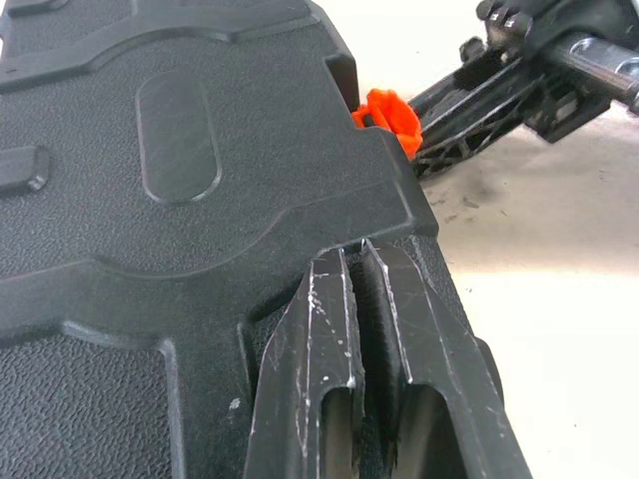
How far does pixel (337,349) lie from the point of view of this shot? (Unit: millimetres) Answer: 61 millimetres
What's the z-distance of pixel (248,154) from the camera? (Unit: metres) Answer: 0.124 metres
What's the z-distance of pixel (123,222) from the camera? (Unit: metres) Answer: 0.110 metres
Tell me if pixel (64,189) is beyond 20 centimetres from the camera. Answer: No
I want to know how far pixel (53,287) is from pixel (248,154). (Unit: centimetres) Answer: 6.5 centimetres
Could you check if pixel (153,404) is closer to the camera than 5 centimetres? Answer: No
